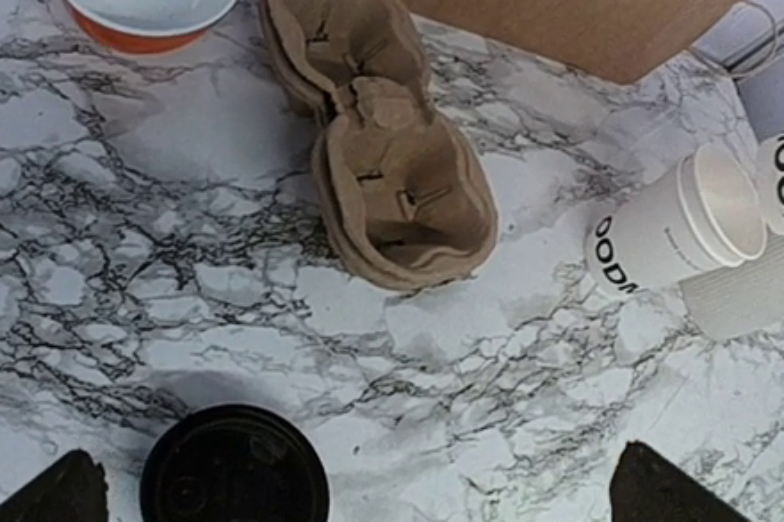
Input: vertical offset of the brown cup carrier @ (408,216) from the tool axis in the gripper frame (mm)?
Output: down by 91mm
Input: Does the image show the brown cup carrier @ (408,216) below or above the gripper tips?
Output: above
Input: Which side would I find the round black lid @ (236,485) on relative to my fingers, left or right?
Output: left
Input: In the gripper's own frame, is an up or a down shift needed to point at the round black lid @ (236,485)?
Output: down
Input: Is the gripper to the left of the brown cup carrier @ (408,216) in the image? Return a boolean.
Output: true
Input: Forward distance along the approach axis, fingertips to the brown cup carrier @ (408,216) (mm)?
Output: 266mm
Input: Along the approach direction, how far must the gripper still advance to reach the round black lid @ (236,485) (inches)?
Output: 4.5in
